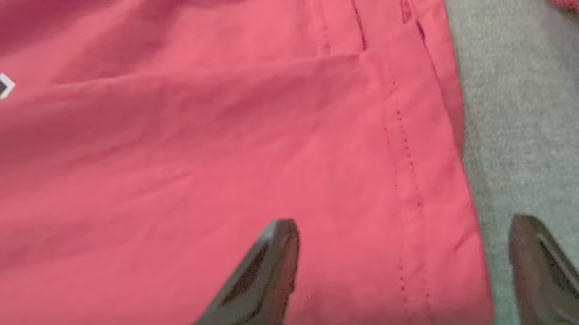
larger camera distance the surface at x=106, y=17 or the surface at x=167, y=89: surface at x=106, y=17
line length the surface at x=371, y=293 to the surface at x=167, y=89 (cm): 9.4
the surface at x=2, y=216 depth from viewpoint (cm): 15.9
